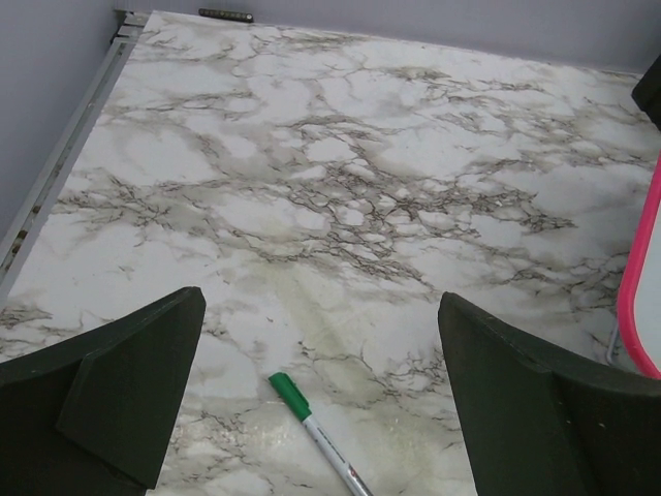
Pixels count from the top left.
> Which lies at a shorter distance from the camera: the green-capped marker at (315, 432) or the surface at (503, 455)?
the surface at (503, 455)
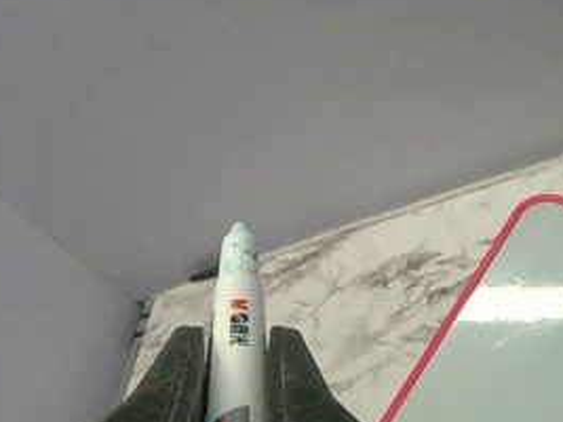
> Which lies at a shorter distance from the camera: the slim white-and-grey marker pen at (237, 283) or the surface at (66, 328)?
the slim white-and-grey marker pen at (237, 283)
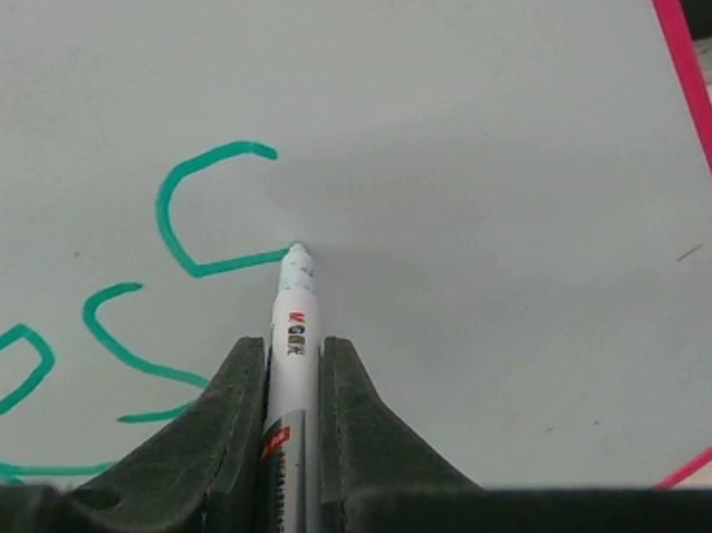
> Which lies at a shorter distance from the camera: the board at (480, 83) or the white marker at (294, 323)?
the white marker
